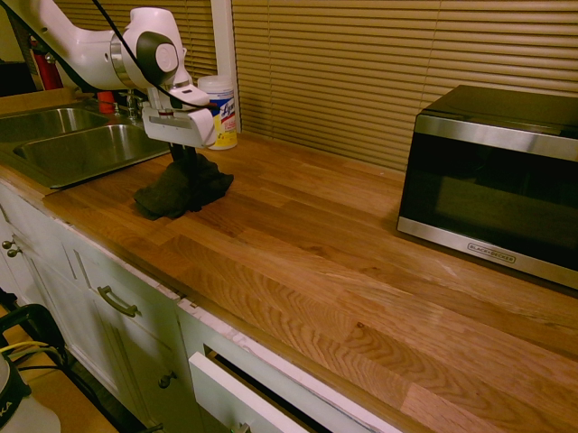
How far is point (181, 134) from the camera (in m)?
0.734
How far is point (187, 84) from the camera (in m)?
0.703
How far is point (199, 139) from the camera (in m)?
0.704
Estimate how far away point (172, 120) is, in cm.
73.6
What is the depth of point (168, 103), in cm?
68.5
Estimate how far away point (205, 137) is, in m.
0.696
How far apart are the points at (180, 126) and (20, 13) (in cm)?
29.4
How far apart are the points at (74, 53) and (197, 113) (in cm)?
21.2
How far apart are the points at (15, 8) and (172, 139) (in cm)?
32.6
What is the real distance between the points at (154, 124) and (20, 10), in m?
0.312
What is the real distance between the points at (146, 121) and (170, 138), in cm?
7.9
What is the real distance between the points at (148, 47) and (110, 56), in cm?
6.3
